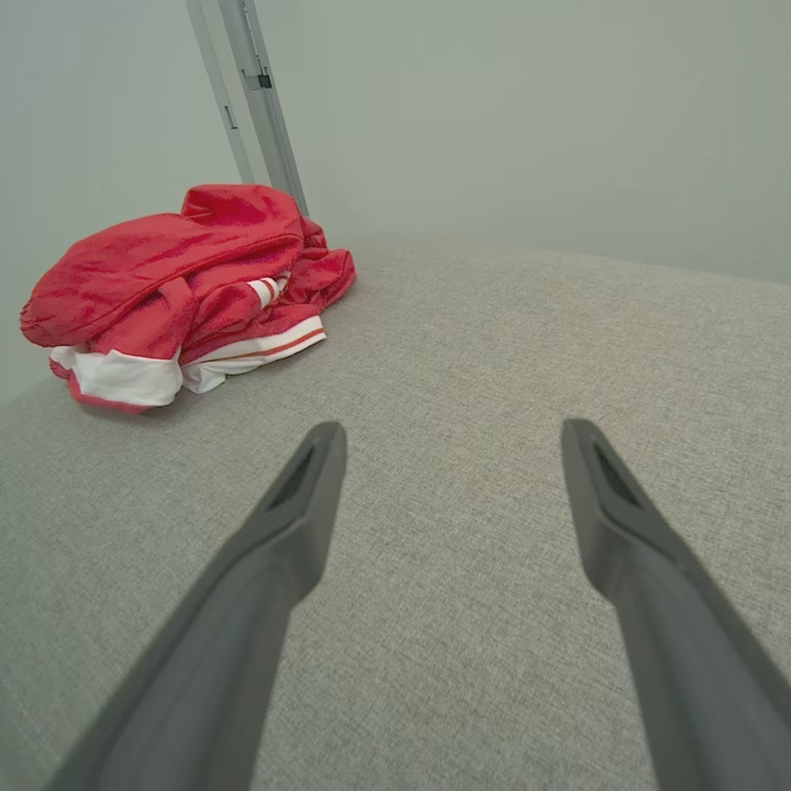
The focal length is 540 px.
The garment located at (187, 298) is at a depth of 33 centimeters.
